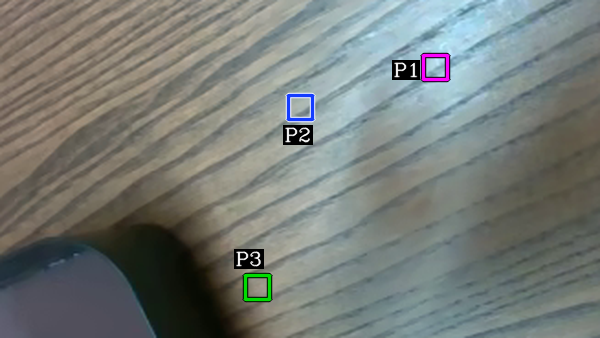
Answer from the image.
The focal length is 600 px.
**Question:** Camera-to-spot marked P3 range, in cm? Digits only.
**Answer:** 21.6

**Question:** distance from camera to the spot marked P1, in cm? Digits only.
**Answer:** 18.2

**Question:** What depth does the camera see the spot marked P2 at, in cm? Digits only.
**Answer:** 19.9

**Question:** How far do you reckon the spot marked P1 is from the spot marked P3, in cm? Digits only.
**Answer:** 9.9

